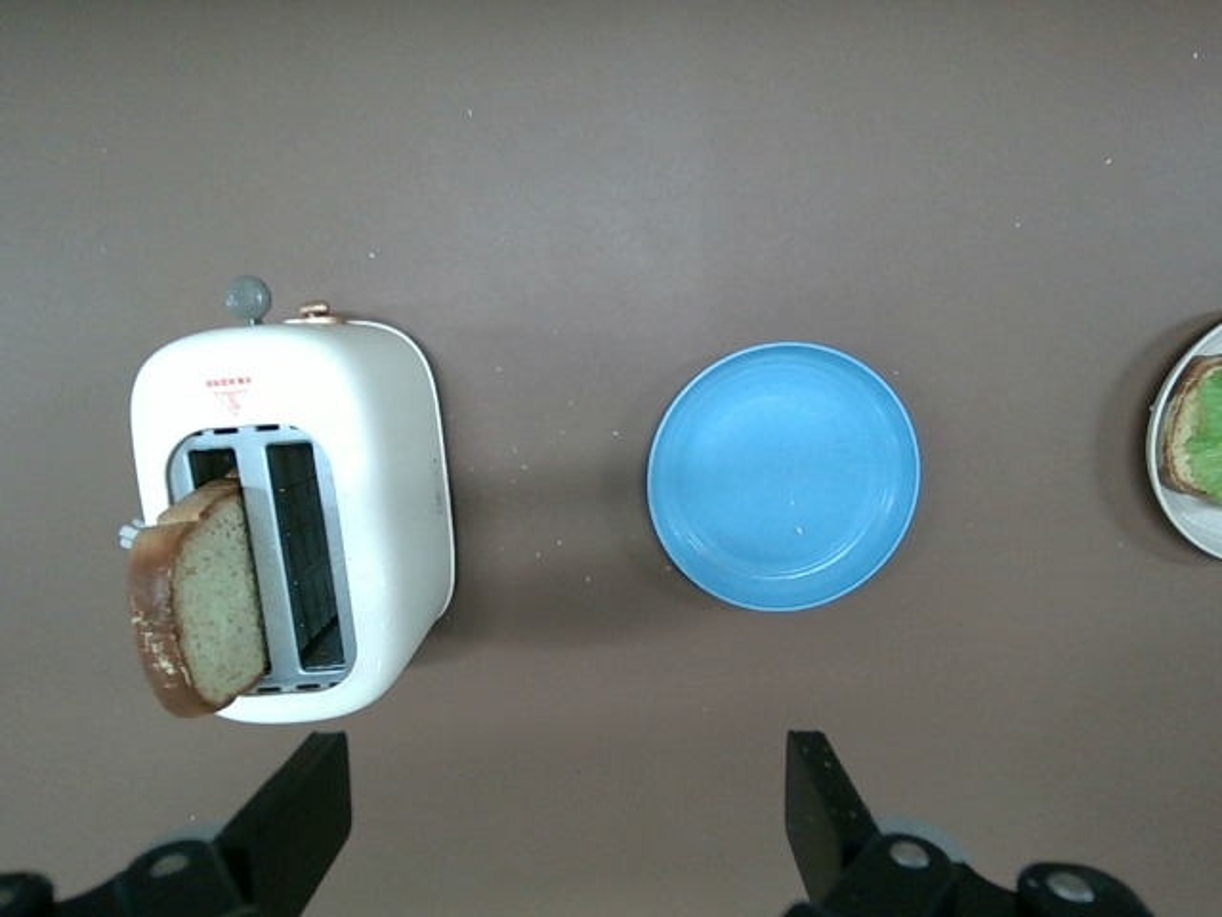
### Would the horizontal pixel coordinate of the centre be larger than that of the white toaster?
a: no
b: yes
b

### Would turning the camera left reduce the error in centring the white toaster?
a: no
b: yes
b

